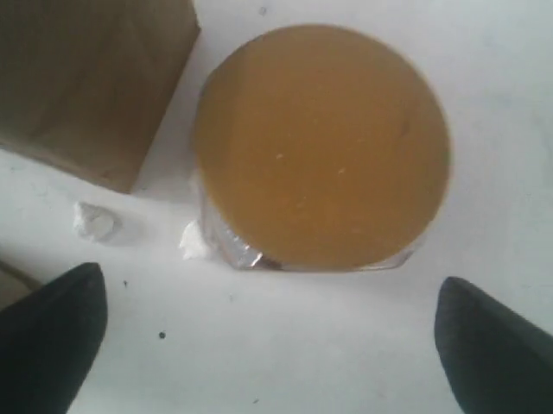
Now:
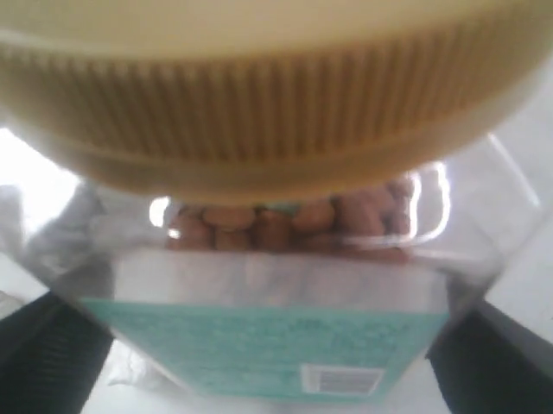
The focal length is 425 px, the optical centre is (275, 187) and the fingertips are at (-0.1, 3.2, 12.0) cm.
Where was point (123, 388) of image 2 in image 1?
[194, 262]
